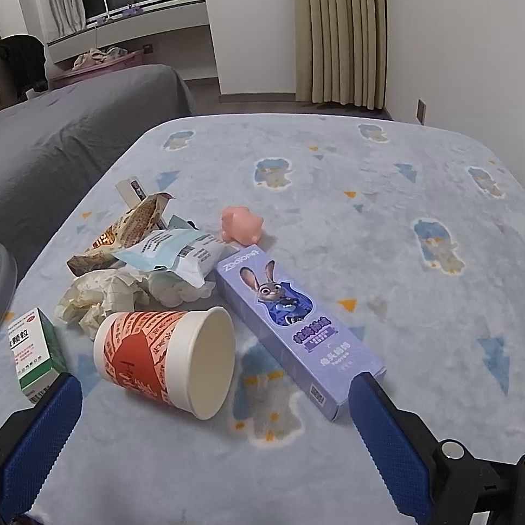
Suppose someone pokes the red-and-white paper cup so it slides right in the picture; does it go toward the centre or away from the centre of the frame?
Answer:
toward the centre
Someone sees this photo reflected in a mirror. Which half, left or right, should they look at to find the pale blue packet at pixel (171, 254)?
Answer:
right
